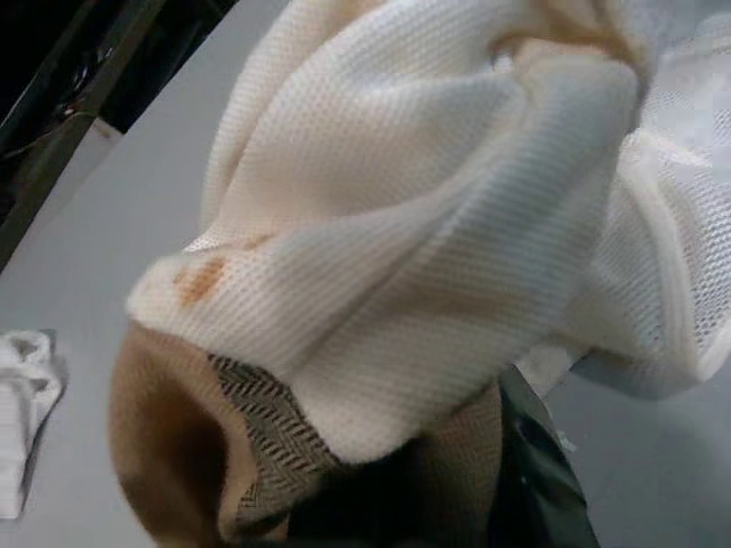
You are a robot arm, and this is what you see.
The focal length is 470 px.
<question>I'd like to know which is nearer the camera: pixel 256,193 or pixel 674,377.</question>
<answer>pixel 256,193</answer>
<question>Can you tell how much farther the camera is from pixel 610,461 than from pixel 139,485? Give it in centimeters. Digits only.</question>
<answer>12.4</answer>
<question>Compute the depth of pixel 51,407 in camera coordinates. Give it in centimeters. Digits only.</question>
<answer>42.8</answer>
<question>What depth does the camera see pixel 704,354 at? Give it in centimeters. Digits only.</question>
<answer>18.8</answer>
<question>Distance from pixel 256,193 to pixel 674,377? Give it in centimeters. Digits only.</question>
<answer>19.7</answer>
